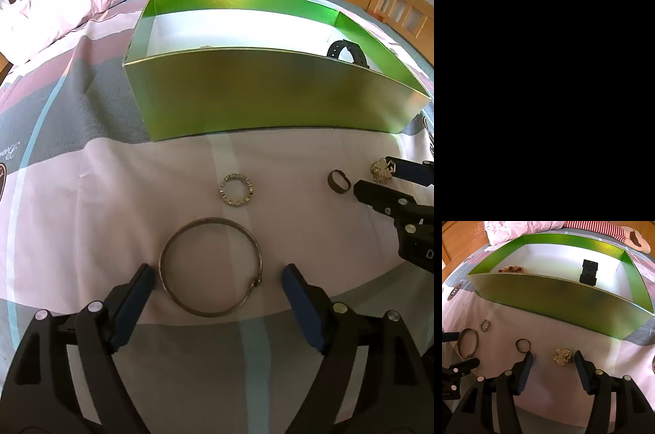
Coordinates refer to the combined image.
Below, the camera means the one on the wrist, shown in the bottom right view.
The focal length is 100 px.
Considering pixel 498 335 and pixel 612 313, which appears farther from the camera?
pixel 498 335

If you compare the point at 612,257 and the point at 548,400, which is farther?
the point at 612,257

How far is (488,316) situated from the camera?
0.521ft

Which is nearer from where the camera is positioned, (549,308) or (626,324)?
(626,324)

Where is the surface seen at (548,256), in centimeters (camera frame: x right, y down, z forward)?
(-0.3, -19.7, 23.1)

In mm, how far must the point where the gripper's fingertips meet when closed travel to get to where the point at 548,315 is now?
57

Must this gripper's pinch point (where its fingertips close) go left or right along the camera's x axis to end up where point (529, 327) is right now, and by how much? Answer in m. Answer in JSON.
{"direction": "left", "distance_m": 0.036}

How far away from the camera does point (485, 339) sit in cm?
14.0

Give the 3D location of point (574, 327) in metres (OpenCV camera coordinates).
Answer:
(0.037, -0.001, 0.137)

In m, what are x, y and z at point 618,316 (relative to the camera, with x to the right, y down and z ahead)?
(0.072, -0.012, 0.086)

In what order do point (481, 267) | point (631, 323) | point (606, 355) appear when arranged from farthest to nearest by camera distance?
point (481, 267) > point (606, 355) > point (631, 323)

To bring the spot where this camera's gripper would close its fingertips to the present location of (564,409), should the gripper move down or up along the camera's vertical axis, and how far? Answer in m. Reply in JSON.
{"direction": "down", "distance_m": 0.063}

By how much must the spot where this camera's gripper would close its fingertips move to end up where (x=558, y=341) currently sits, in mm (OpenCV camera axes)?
(4, -19, 2)

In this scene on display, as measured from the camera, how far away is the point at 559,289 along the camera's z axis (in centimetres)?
9.0

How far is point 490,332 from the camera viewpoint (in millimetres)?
145

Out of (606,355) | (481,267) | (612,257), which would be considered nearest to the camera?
(606,355)

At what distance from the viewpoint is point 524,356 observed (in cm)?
12.6

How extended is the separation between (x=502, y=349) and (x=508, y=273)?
0.101m

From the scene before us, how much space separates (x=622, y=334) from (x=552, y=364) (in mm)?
102

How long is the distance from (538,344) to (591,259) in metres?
0.243

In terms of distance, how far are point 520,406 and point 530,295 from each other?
0.142 m

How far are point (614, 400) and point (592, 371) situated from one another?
7.8 cm

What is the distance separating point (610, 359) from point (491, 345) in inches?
6.78

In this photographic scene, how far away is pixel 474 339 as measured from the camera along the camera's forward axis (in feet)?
0.463

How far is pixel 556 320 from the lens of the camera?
143 mm

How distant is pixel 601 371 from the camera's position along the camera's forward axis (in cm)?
7.0

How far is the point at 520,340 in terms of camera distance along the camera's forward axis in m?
0.135
